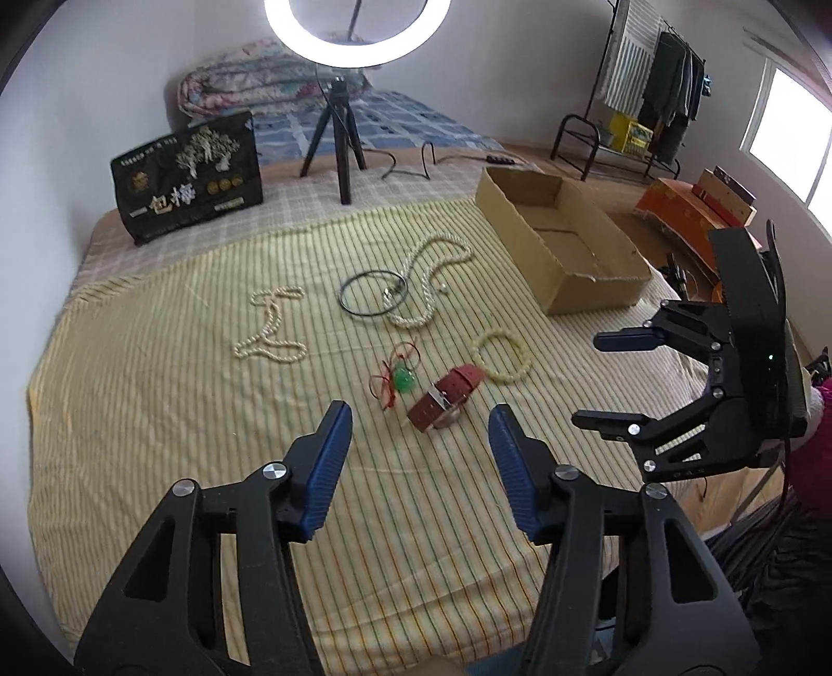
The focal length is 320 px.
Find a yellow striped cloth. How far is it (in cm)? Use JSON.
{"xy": [420, 564], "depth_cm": 17.4}
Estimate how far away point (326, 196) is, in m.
0.460
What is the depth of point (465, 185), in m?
0.535
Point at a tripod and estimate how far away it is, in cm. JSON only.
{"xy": [345, 128], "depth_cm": 40.4}
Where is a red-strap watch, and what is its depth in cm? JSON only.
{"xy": [437, 409], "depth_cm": 20.8}
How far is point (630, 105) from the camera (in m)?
1.411
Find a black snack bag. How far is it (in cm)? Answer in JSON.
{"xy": [197, 174], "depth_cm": 34.5}
